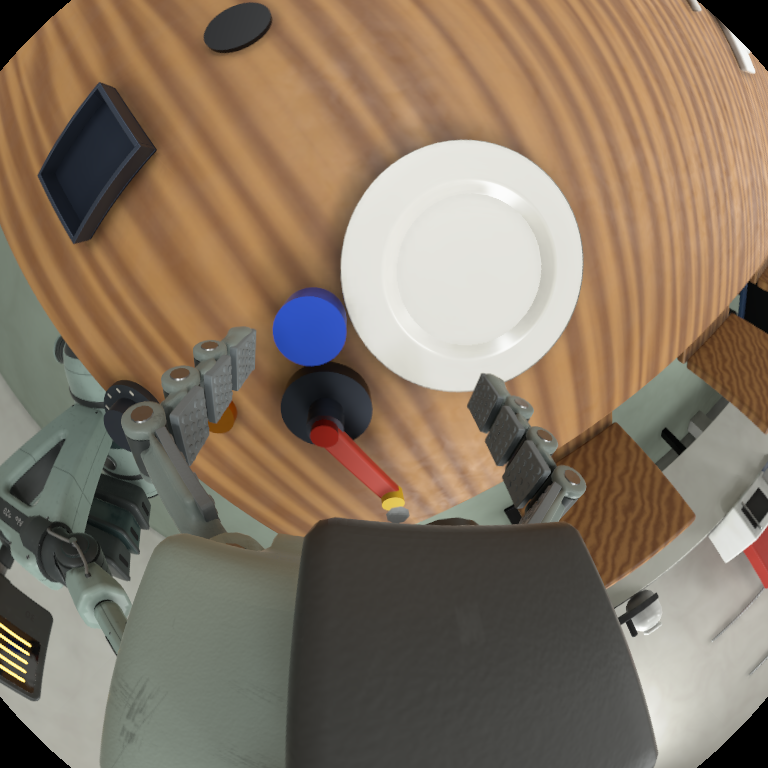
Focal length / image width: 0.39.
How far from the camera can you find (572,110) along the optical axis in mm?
178

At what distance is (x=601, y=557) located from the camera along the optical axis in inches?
21.98

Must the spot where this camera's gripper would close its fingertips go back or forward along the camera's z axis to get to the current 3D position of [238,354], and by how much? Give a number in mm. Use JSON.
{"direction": "back", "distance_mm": 32}

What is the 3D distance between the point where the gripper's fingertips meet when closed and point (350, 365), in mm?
167

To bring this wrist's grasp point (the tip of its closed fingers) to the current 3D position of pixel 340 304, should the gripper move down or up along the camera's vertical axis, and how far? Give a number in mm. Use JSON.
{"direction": "up", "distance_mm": 66}

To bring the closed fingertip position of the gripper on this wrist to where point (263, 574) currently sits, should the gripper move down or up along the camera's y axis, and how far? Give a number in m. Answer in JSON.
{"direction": "down", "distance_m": 0.034}

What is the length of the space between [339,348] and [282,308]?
62 millimetres

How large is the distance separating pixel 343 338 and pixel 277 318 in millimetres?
61

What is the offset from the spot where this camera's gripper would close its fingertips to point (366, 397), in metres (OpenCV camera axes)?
(-0.011, 0.022, 0.161)

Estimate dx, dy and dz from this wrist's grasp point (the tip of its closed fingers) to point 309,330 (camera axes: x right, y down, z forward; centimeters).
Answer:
(-5.7, -3.9, 10.3)

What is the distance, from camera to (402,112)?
187 mm

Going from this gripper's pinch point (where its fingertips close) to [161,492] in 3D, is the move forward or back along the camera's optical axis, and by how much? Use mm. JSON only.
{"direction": "back", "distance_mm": 92}

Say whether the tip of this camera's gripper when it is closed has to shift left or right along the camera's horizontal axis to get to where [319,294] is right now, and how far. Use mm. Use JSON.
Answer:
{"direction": "left", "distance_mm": 48}

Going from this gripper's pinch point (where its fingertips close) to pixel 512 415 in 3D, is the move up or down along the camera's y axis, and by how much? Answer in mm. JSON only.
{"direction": "down", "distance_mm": 21}

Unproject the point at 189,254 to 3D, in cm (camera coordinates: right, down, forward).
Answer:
(-19.0, -12.6, 22.9)

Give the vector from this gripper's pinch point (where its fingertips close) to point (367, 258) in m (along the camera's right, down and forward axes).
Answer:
(-0.007, -0.102, 0.094)

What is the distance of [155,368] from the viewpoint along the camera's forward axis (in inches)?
11.17

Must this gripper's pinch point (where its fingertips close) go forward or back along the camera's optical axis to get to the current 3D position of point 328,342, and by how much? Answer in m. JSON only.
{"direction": "forward", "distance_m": 0.111}

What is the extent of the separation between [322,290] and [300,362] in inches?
2.74

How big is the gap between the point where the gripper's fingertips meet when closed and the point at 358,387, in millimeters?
156
